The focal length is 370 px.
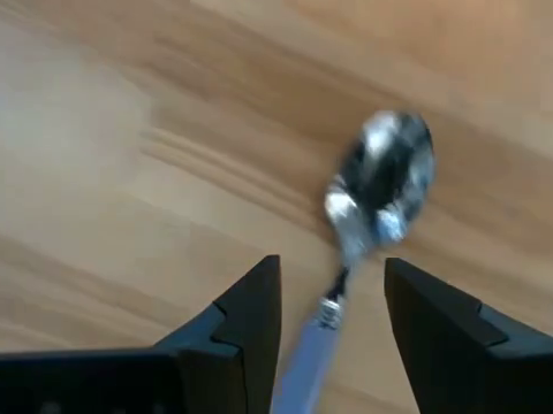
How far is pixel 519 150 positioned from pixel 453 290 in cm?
9.5

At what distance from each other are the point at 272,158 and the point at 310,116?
22 millimetres

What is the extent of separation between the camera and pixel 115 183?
6.13 inches

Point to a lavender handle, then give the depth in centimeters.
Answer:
(307, 363), 14.7 centimeters

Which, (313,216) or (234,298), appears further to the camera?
(313,216)

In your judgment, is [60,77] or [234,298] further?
[60,77]

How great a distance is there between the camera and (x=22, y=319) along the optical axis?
0.530 feet

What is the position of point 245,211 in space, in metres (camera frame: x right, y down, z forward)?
(-0.012, 0.002, 0.152)

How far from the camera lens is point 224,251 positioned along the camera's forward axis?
0.153 metres

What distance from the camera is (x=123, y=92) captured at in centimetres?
15.4

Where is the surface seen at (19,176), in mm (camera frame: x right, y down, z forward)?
(-104, -12, 159)

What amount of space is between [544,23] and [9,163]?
222mm

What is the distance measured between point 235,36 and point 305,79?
33mm

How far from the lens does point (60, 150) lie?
157 mm

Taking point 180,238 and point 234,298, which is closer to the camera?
point 234,298

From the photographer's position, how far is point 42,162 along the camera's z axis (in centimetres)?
15.8

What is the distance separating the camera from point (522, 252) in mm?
143

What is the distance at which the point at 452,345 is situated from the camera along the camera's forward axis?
0.215 ft
